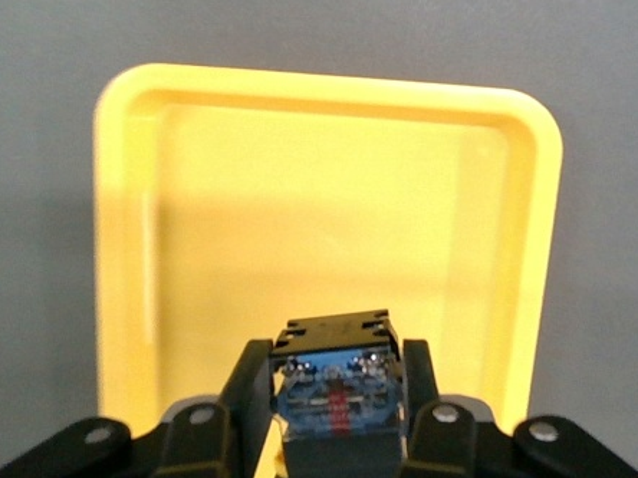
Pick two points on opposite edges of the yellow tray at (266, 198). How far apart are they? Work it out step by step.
Real size: about 26.5 cm
Edge pixels: (96, 249), (548, 249)
Size in the image = 548 - 96 = 452 px
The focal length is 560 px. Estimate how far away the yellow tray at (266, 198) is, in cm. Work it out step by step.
Depth = focal length * real size / size in the image = 560 * 26.5 / 452 = 32.8 cm
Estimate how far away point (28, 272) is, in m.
0.359
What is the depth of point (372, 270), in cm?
35.3
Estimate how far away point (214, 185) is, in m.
0.344
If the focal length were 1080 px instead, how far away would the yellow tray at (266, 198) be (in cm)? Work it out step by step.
Depth = focal length * real size / size in the image = 1080 * 26.5 / 452 = 63.3 cm
